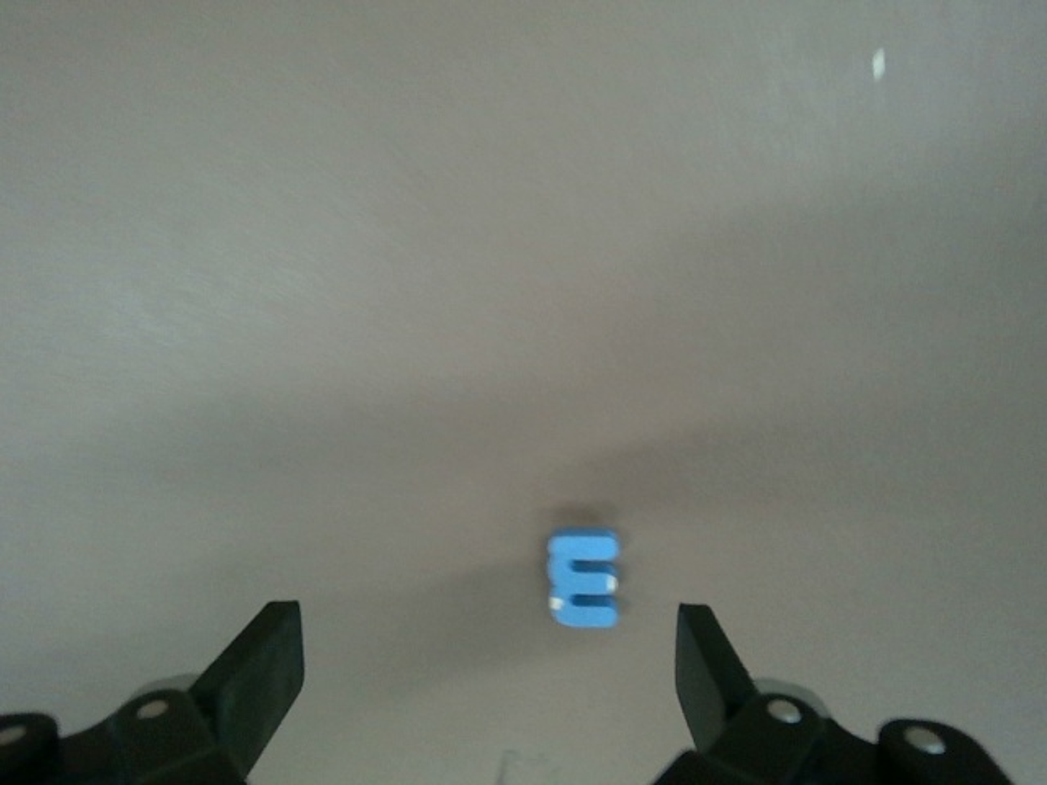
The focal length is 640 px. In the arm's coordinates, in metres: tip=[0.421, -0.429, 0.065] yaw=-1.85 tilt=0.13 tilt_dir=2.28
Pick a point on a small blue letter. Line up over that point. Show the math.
Small blue letter: pixel (584, 579)
Spot straight below the gripper: (514, 528)
Offset right in the picture ≈ 0.026 m
Offset up in the picture ≈ -0.017 m
Picture right, in the arm's axes = (cos(yaw), sin(yaw)) = (cos(-1.85), sin(-1.85)) = (-0.276, -0.961)
Picture up, in the arm's axes = (-sin(yaw), cos(yaw)) = (0.961, -0.276)
Move = offset right · picture right + offset up · picture up = 0.026 · (-0.276, -0.961) + (-0.017) · (0.961, -0.276) = (-0.024, -0.020) m
Goal = tip + move = (0.421, -0.429) + (-0.024, -0.020) = (0.397, -0.449) m
Length of the move = √((-0.024)² + (-0.020)²) = 0.031 m
Already lined up (within 0.02 m)? 0.031 ≥ 0.02, so no
